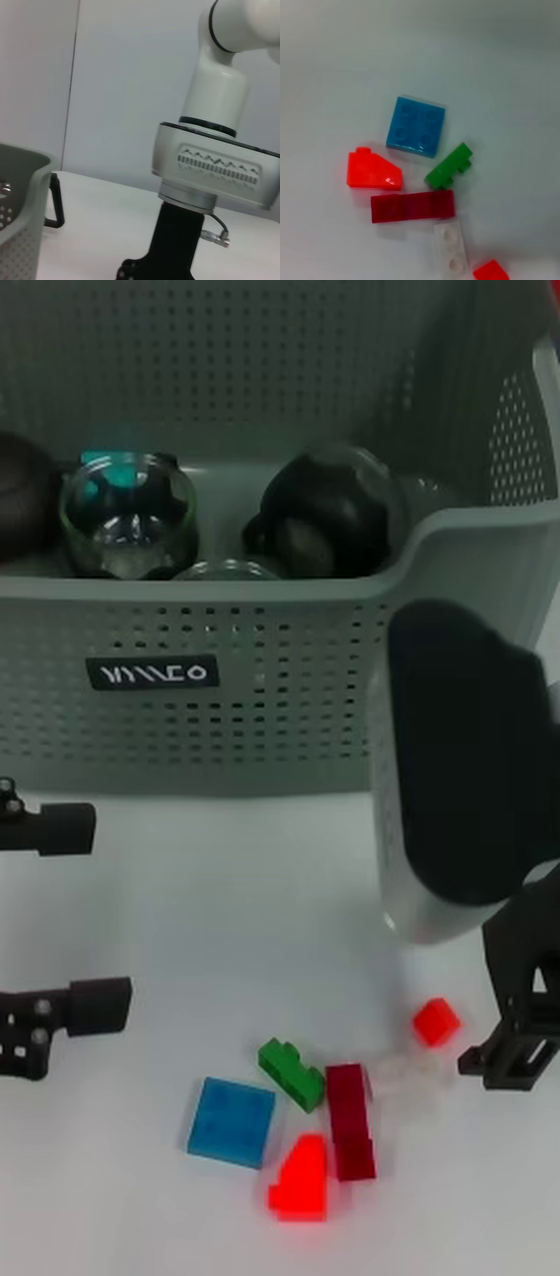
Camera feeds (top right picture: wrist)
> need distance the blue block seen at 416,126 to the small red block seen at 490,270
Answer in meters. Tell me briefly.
It comes to 0.095 m.
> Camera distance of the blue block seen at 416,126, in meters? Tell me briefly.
0.216 m from the camera.
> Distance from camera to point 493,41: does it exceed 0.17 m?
Yes
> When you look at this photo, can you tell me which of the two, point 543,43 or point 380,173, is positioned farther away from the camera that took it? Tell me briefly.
Point 543,43, by depth.
